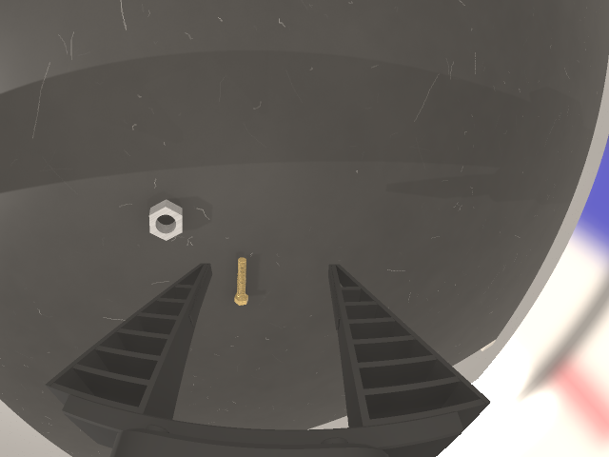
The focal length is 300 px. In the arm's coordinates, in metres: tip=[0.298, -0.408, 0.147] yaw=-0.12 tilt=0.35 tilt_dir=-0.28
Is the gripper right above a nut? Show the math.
Nut: pixel (166, 228)
Going straight down, the gripper lands at: (235, 191)
Offset right in the image ≈ -0.045 m
Offset up in the image ≈ -0.014 m
Image right, in the arm's axes = (cos(yaw), sin(yaw)) = (cos(-0.12), sin(-0.12)) = (0.993, -0.120)
Image up, in the arm's axes = (-sin(yaw), cos(yaw)) = (0.120, 0.993)
Move = offset right × image right + offset up × image up = -0.045 × (0.993, -0.120) + (-0.014) × (0.120, 0.993) = (-0.046, -0.009) m
Goal = tip + move = (0.298, -0.408) + (-0.046, -0.009) = (0.252, -0.417) m
Length of the move = √((-0.046)² + (-0.009)²) = 0.047 m
Lined up (within 0.02 m)? 0.047 ≥ 0.02, so no
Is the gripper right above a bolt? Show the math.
Bolt: pixel (242, 273)
Going straight down, the gripper lands at: (235, 191)
Offset right in the image ≈ -0.002 m
Offset up in the image ≈ -0.059 m
Image right, in the arm's axes = (cos(yaw), sin(yaw)) = (cos(-0.12), sin(-0.12)) = (0.993, -0.120)
Image up, in the arm's axes = (-sin(yaw), cos(yaw)) = (0.120, 0.993)
Move = offset right × image right + offset up × image up = -0.002 × (0.993, -0.120) + (-0.059) × (0.120, 0.993) = (-0.009, -0.058) m
Goal = tip + move = (0.298, -0.408) + (-0.009, -0.058) = (0.289, -0.466) m
Length of the move = √((-0.009)² + (-0.058)²) = 0.059 m
Lined up (within 0.02 m)? 0.059 ≥ 0.02, so no
